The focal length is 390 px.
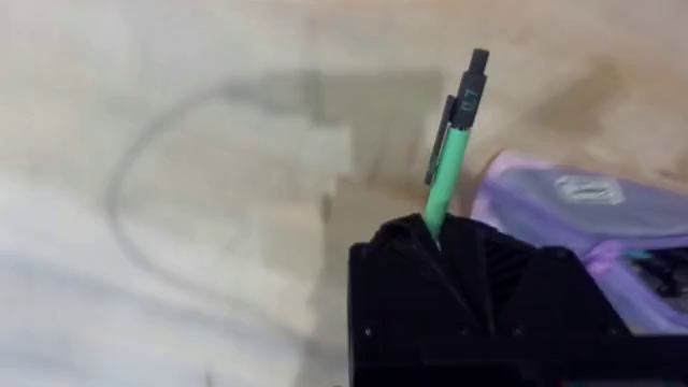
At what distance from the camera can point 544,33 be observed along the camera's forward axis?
0.312 metres

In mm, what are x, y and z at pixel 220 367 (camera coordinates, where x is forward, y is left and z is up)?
(340, 104, -148)

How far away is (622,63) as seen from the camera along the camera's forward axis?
1.054 ft

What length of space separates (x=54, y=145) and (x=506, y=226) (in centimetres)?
34.9

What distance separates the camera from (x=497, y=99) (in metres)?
0.320

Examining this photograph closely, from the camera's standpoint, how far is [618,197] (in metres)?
0.277

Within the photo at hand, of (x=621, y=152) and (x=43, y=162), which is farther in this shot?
(x=621, y=152)

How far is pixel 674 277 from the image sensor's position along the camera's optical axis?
33.0 centimetres

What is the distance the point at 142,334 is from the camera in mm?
331

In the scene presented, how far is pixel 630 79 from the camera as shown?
0.324 metres

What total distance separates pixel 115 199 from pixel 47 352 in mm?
144

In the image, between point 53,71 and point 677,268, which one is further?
point 677,268

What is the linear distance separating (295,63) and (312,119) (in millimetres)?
44

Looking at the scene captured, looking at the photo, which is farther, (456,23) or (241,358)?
(241,358)

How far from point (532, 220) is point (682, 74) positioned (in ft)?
0.666

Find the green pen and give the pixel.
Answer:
(452, 152)

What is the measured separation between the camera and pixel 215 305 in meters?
0.332

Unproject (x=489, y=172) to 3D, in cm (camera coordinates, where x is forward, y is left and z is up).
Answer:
(31.3, -11.9, 2.0)
